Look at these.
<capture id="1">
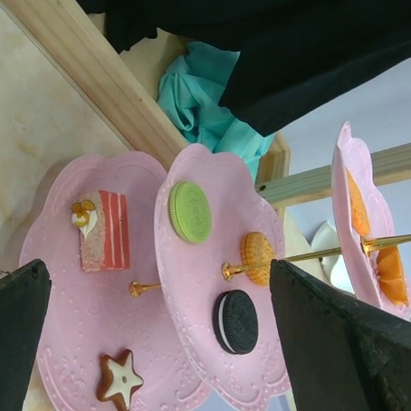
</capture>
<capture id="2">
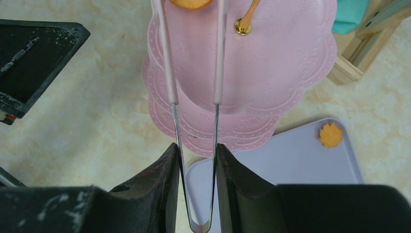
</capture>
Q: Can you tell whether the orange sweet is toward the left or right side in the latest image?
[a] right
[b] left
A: a
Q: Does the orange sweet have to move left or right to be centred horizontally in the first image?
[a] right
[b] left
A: b
